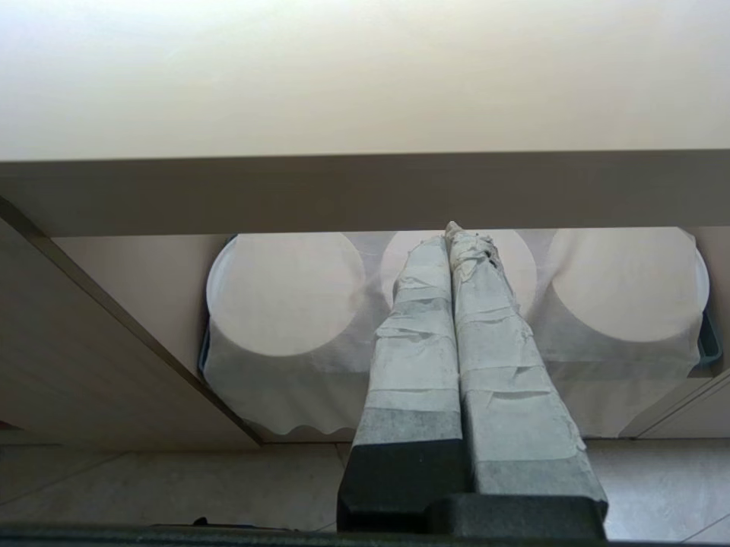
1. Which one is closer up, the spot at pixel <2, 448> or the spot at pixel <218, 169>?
The spot at pixel <218, 169>
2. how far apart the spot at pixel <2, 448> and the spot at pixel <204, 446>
500 mm
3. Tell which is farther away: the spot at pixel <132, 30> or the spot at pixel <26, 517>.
The spot at pixel <26, 517>
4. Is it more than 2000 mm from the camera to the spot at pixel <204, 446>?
No
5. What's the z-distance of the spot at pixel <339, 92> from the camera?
364 mm
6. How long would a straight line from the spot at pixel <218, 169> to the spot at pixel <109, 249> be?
269 mm
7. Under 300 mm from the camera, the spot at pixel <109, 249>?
No
